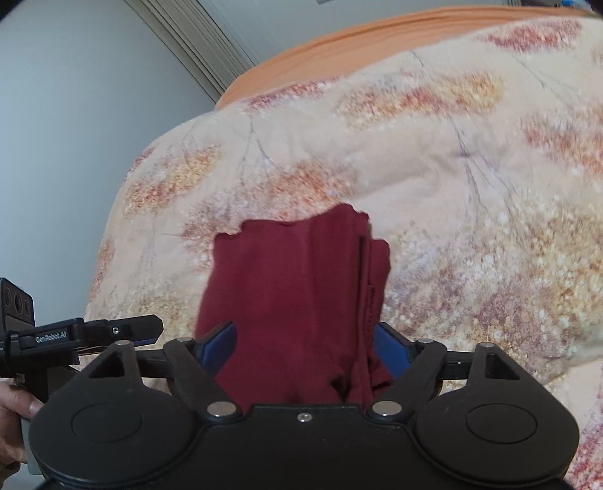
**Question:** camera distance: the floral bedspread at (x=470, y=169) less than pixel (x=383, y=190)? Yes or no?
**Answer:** yes

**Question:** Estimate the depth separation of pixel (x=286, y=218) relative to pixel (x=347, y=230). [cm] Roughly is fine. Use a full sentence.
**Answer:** Depth-wise, pixel (x=286, y=218) exceeds pixel (x=347, y=230) by 7 cm.

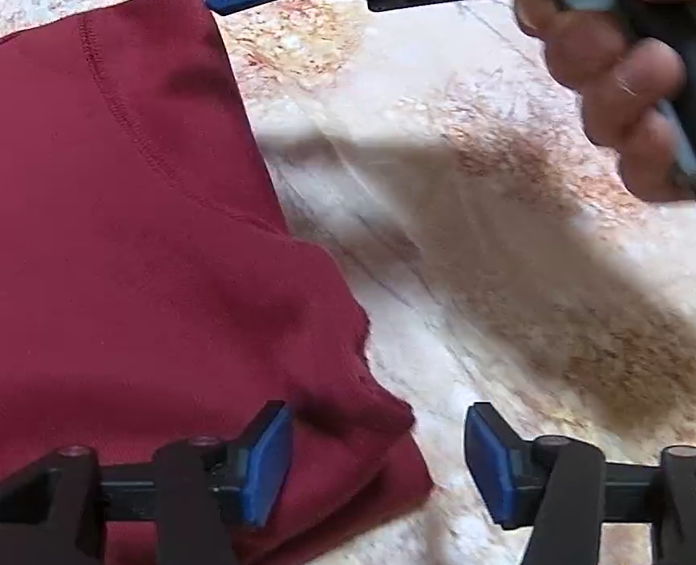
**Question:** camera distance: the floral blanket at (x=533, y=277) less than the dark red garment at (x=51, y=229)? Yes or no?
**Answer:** no

